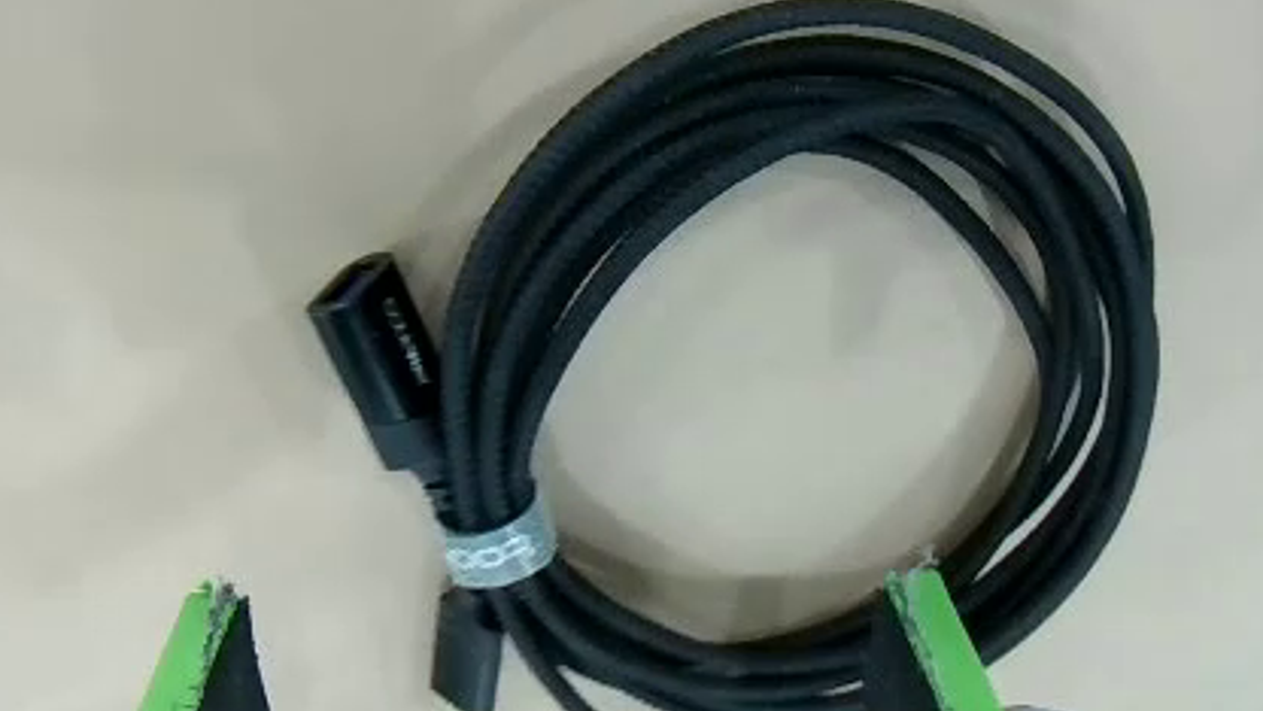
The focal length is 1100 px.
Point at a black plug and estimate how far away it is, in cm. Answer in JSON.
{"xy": [381, 357], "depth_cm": 16.0}
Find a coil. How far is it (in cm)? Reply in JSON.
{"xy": [1106, 281], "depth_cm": 17.5}
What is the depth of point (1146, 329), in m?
0.17
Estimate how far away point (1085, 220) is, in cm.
17.1
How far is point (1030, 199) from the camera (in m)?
0.17
